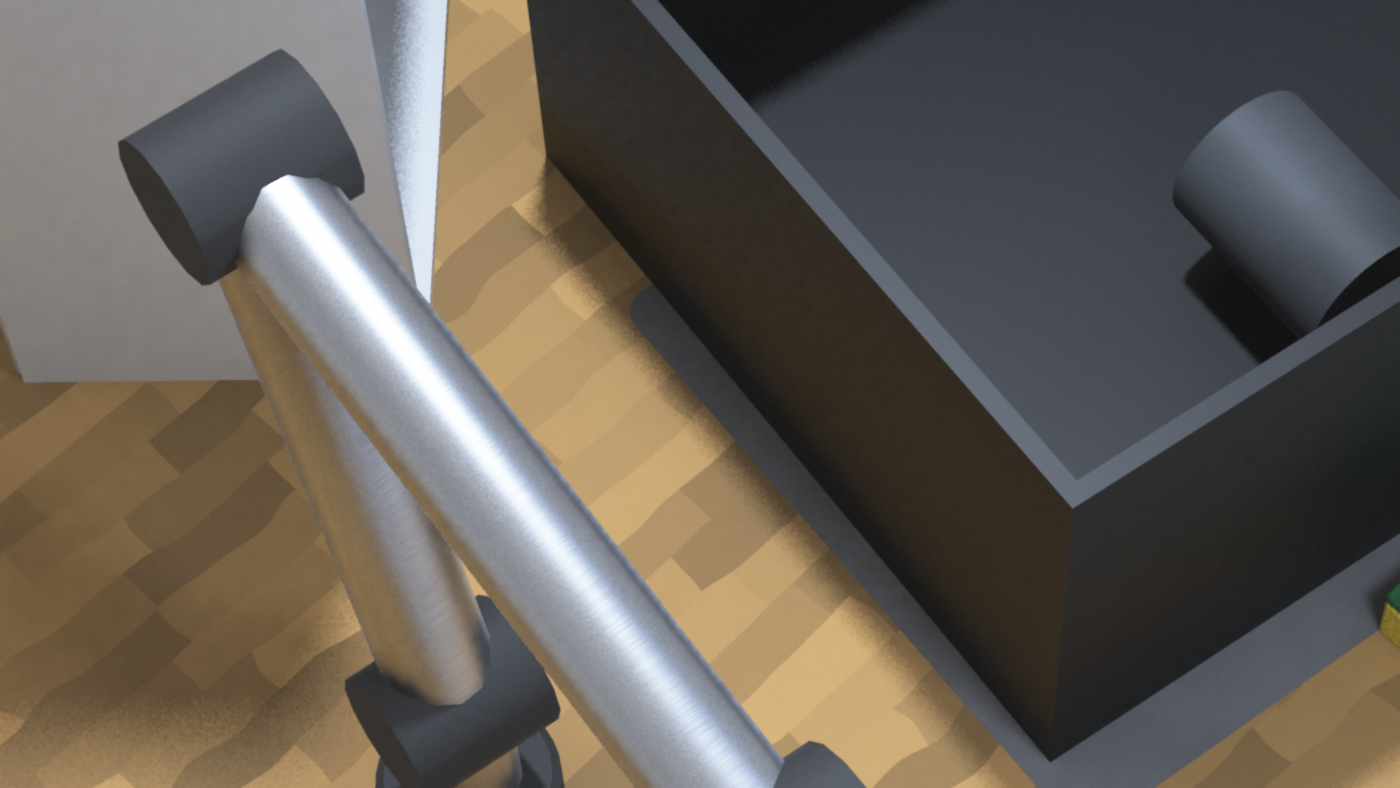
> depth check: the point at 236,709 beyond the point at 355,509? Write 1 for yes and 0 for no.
1
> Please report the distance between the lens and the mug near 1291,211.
It's roughly 1.70m from the lens.
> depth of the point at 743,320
Estimated at 1.71m.
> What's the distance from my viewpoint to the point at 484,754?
Approximately 1.56m.
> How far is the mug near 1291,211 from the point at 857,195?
My estimate is 0.23m.
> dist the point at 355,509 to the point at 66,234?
That's roughly 0.29m.
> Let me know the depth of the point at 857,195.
The camera is 1.82m from the point at 857,195.
